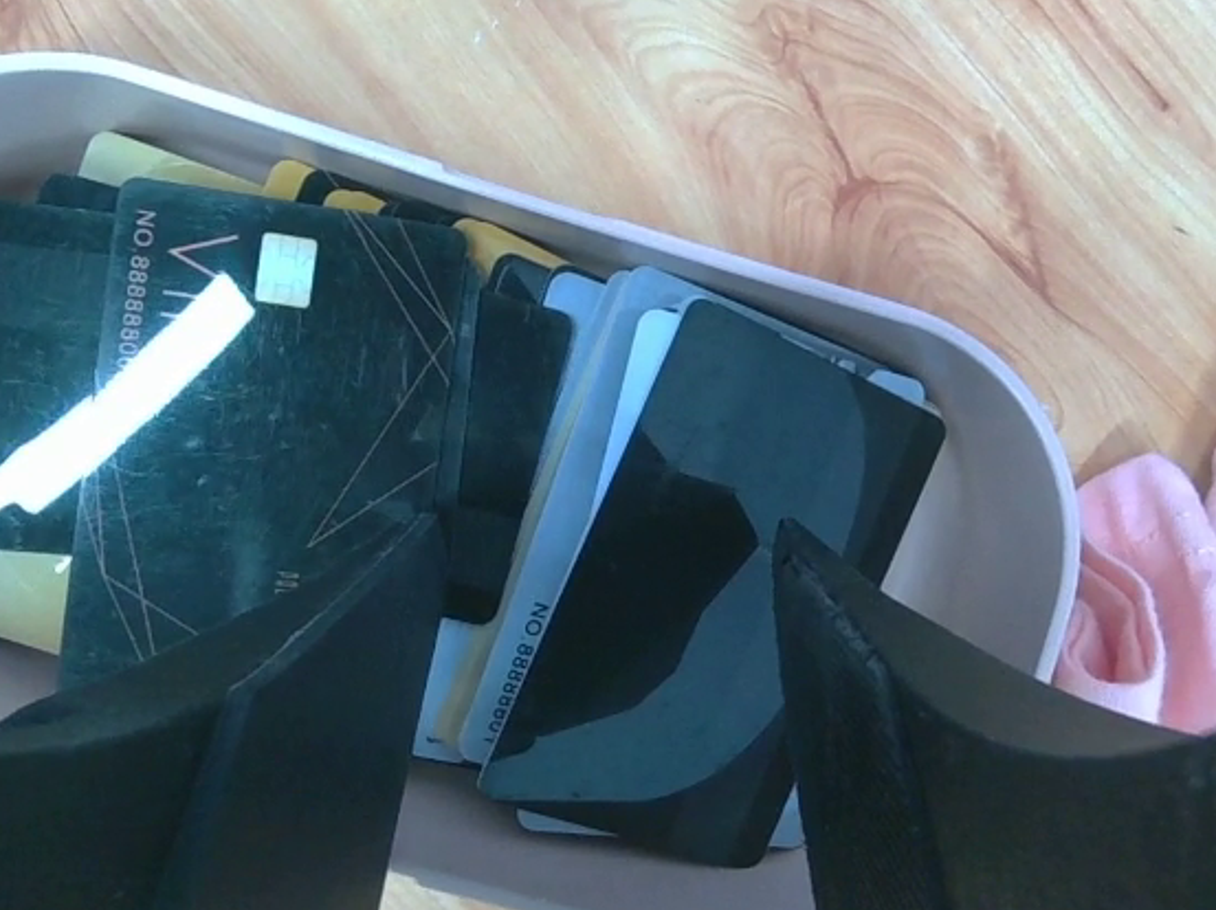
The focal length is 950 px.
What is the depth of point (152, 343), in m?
0.147
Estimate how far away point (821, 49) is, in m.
0.180
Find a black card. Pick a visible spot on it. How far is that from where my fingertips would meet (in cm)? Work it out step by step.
Where the fingertips would meet: pixel (597, 539), depth ~ 14.9 cm
Black card: pixel (640, 750), depth ~ 15.4 cm
Forward = object depth - fingertip depth = 15.4 - 14.9 = 0.5 cm
Right of the fingertips ~ 0.7 cm
Down from the fingertips ~ 3.5 cm
Straight-line distance = sqrt(forward**2 + right**2 + down**2) = sqrt(0.5**2 + 0.7**2 + 3.5**2) = 3.6 cm
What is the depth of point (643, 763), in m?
0.155
